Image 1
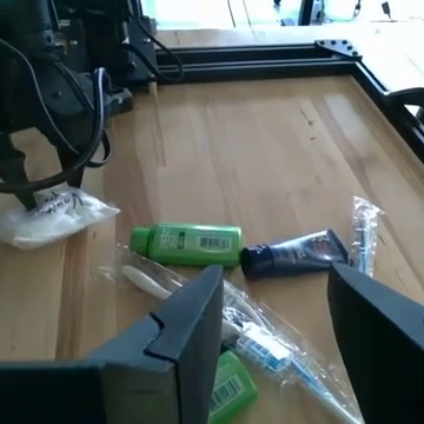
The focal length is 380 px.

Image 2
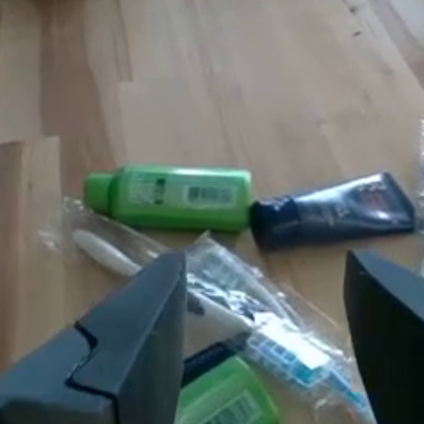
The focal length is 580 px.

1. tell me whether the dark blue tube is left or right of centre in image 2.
right
